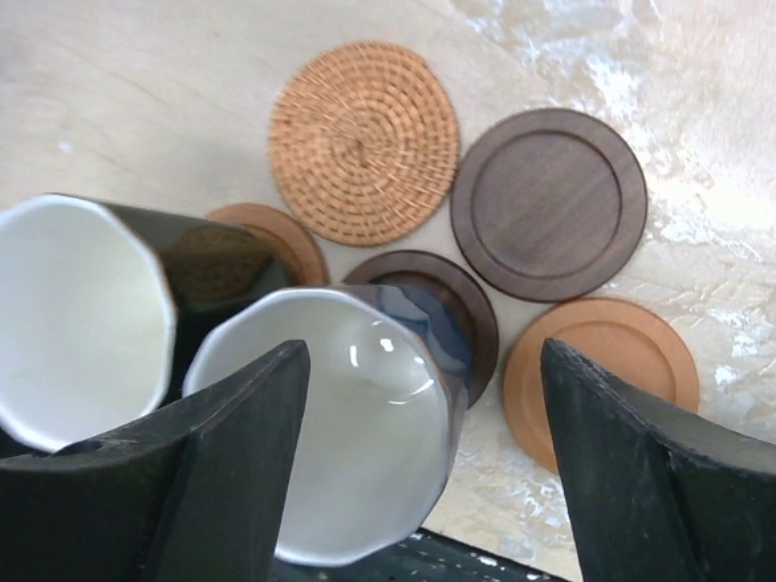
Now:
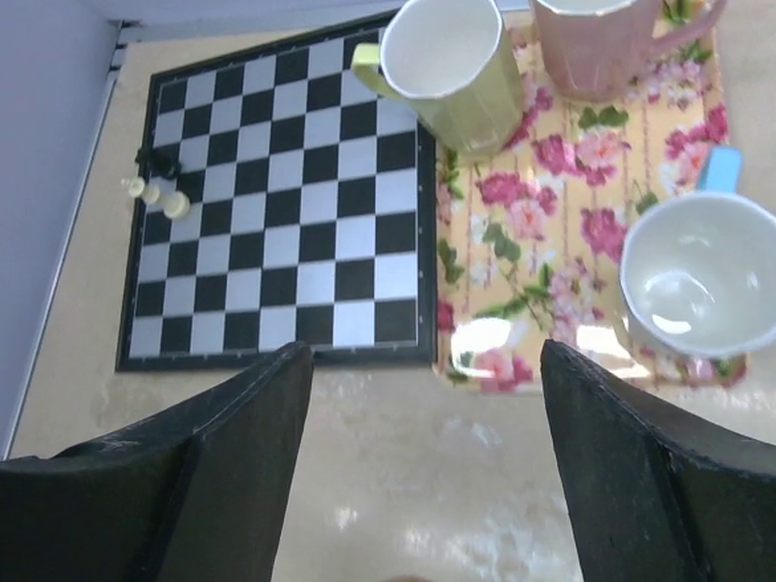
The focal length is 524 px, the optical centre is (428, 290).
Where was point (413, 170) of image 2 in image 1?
out of view
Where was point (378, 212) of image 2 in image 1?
out of view
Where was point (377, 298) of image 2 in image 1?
out of view
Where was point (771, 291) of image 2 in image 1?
out of view
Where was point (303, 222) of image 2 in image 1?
out of view
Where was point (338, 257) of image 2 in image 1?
out of view
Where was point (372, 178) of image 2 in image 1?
out of view
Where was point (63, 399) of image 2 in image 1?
out of view
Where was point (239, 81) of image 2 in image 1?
out of view
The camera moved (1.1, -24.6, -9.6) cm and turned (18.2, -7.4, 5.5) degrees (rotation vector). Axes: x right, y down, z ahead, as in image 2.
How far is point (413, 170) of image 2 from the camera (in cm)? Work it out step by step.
Same point in image 1: out of view, so can't triangulate
Estimated depth ≈ 42.5 cm
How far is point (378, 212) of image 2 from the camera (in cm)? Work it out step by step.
Same point in image 1: out of view, so can't triangulate
Estimated depth ≈ 42.8 cm
